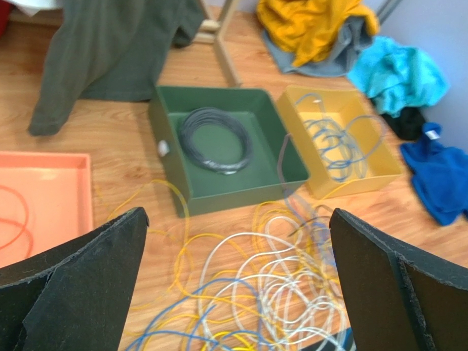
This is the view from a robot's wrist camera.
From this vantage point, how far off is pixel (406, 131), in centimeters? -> Approximately 74.9 centimeters.
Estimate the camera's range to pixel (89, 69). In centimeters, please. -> Approximately 40.0 centimeters.
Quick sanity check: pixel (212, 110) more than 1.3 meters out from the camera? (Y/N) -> N.
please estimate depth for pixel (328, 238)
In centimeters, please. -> Approximately 50.9 centimeters.
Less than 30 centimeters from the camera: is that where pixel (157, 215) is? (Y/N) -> N.
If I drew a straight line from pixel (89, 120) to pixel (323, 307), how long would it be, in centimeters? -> Approximately 41.4 centimeters.
